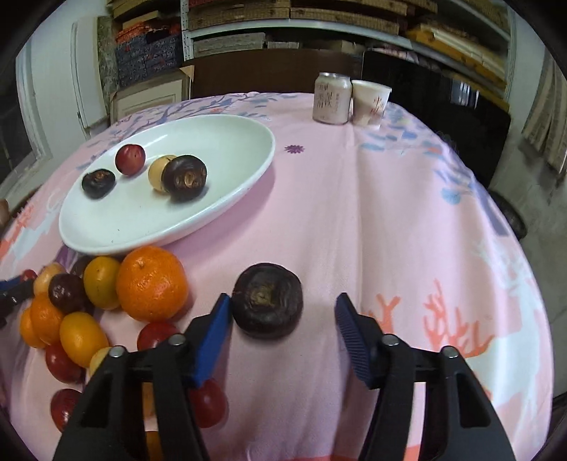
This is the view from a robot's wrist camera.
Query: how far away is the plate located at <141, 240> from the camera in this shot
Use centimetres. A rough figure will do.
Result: ~11 centimetres
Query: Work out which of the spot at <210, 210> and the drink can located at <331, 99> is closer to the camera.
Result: the spot at <210, 210>
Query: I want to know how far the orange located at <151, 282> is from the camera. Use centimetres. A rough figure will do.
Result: ~10 centimetres
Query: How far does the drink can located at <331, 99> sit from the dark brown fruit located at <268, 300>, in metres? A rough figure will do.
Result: ~0.34 metres
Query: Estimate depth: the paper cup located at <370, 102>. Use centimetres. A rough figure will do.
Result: ~29 centimetres
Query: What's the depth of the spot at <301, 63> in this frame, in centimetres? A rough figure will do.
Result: ~79 centimetres
